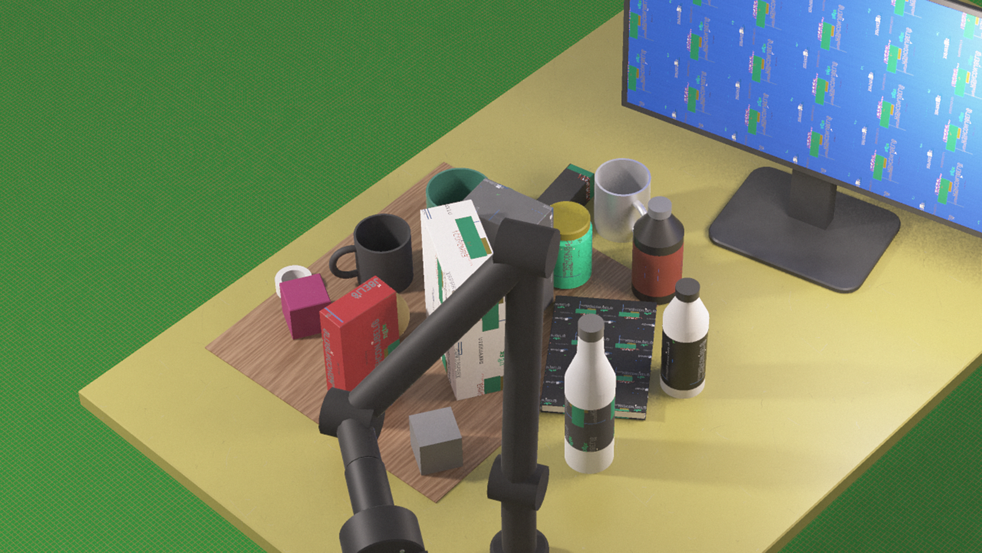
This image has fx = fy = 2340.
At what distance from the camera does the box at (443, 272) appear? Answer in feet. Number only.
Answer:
9.2
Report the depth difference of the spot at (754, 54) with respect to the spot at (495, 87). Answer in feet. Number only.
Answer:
-5.9
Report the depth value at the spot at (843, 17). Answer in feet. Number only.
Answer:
9.3
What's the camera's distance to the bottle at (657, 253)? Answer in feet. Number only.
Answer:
9.7
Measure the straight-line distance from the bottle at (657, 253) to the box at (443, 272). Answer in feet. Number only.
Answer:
1.0
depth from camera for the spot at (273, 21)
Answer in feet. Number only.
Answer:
16.1
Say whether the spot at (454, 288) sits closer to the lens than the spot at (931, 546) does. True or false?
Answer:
true
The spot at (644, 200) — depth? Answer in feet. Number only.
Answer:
10.1
